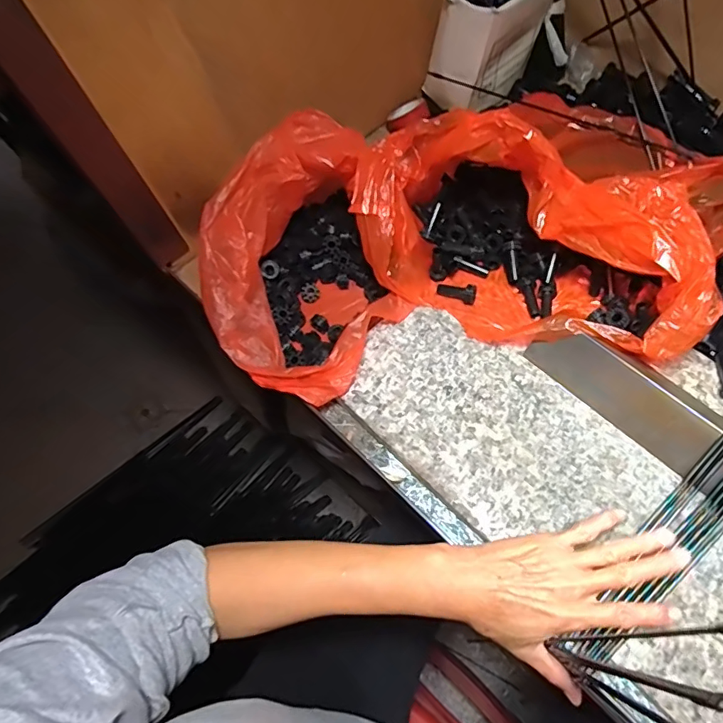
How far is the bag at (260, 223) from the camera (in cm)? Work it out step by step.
Edge pixels: (316, 110), (317, 407)
Actual size ≈ 28.5 cm
Size in the image = √((317 − 316)² + (407 − 110)²) = 297 px
Focal length ≈ 510 px
Depth = focal length × actual size ÷ size in the image = 510 × 28.5 ÷ 297 = 48.9 cm
